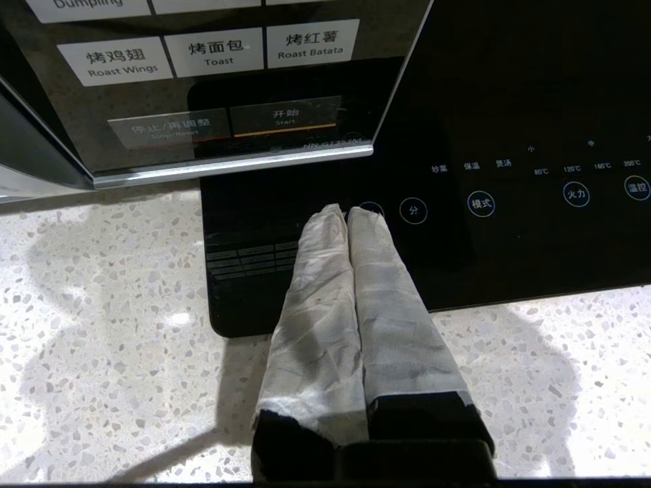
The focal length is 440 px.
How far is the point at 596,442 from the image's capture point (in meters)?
0.168

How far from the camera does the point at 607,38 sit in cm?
22.2

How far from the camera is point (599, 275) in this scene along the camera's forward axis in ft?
0.602

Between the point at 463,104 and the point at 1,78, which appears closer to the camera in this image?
the point at 1,78

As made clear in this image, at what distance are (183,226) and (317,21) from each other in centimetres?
10.9

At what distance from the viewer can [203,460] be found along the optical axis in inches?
6.14

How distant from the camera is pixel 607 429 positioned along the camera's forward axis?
17.0cm

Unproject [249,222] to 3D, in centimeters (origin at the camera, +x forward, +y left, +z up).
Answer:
(17.8, 3.0, 0.9)

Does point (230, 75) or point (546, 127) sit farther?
point (546, 127)

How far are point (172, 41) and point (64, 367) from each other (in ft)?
0.422

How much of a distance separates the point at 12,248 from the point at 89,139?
0.268 feet

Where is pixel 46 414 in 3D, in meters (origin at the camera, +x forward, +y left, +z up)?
(0.156, 0.102, -0.063)

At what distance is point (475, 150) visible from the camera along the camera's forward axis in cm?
19.5

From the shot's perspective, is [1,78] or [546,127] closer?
[1,78]

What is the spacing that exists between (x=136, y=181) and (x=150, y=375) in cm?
7.2

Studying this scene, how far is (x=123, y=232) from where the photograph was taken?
0.179 metres

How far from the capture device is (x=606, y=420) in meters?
0.171
